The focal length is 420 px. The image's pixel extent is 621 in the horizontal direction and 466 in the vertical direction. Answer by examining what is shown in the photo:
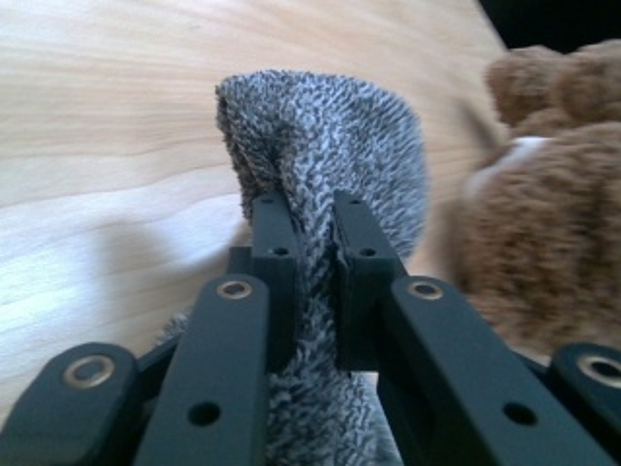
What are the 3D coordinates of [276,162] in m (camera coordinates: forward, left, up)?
(0.117, 0.010, 0.020)

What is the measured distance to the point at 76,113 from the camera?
0.145 m

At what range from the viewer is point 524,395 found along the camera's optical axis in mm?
55

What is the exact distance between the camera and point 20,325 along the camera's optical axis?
0.356 ft

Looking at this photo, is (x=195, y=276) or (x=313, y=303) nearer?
(x=313, y=303)

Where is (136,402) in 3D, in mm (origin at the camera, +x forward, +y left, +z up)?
(59, 25, -25)

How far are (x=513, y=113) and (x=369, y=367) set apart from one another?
41.0 centimetres

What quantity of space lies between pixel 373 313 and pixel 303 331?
0.016 m

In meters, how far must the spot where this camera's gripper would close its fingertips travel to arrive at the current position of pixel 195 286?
0.061

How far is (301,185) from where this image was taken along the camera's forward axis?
0.102m

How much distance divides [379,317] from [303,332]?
0.66 inches

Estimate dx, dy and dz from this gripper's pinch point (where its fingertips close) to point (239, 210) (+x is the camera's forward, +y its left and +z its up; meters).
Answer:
(0.070, 0.027, 0.005)

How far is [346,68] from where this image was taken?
0.296 m

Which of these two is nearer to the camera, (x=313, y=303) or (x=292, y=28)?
(x=313, y=303)

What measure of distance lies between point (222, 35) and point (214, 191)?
0.099 m

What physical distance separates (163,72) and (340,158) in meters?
0.107

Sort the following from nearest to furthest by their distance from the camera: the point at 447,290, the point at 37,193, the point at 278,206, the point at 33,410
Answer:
the point at 33,410, the point at 447,290, the point at 278,206, the point at 37,193

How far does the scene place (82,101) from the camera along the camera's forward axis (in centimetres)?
14.8

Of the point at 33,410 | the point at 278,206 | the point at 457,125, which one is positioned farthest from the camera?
the point at 457,125

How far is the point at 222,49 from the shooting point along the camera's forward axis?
8.42 inches

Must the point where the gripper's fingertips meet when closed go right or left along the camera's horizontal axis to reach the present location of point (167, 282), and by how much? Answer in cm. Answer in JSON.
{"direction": "left", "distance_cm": 4.6}

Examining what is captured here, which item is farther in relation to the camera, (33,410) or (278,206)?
(278,206)

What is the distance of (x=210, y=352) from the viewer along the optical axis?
0.060 m

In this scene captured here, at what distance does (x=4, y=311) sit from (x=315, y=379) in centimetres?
8.6

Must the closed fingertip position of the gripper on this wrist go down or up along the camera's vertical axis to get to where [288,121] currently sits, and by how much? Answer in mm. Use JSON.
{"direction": "up", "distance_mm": 26}

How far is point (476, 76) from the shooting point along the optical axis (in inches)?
19.96

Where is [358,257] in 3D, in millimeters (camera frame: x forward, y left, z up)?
(83, -9, -5)
